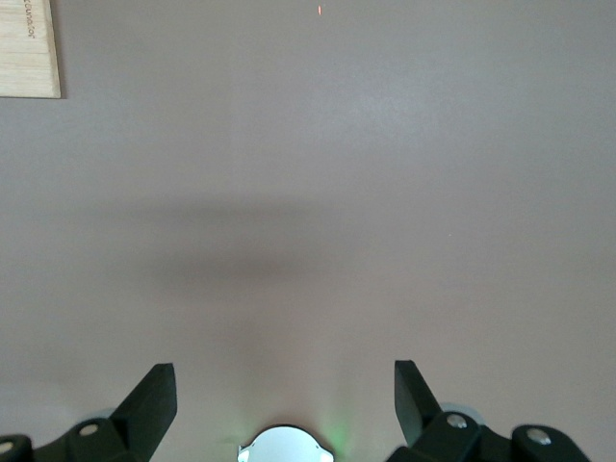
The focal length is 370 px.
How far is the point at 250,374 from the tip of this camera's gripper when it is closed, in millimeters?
585

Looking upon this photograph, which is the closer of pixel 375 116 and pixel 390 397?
pixel 375 116

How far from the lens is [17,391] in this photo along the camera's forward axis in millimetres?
727

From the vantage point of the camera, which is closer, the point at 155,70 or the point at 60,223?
the point at 155,70

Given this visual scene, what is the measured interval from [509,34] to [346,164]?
0.310 meters

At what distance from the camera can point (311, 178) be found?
24.26 inches

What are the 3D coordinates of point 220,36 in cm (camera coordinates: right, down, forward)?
(-13.9, -30.4, 57.3)

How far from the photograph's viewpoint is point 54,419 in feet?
2.423

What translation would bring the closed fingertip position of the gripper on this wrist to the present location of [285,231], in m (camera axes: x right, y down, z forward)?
(-0.032, -0.062, 0.474)

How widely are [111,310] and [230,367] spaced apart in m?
0.244

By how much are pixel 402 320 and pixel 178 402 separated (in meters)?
0.459

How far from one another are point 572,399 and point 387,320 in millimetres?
383

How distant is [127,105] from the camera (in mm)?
601

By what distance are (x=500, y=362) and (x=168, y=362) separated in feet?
2.023

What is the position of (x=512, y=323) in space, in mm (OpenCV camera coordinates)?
(360, 163, 659)

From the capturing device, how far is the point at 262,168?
0.616 m

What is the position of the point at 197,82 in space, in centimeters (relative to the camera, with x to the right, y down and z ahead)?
(-17.9, -23.9, 58.9)

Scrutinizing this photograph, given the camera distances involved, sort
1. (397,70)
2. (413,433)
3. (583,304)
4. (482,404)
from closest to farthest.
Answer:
1. (413,433)
2. (397,70)
3. (583,304)
4. (482,404)

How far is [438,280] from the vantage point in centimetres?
64.7

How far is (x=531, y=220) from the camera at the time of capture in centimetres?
61.8

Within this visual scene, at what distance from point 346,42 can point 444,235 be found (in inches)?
13.68

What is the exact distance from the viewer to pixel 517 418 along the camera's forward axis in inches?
27.53

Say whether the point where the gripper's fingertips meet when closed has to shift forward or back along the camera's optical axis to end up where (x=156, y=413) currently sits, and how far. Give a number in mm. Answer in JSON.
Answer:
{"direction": "back", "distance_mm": 33}

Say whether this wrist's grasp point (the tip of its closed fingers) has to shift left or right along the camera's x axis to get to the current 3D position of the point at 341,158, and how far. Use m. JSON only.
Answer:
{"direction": "right", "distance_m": 0.061}

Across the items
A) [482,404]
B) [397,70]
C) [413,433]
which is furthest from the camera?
[482,404]

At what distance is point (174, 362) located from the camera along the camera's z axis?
2.297 feet
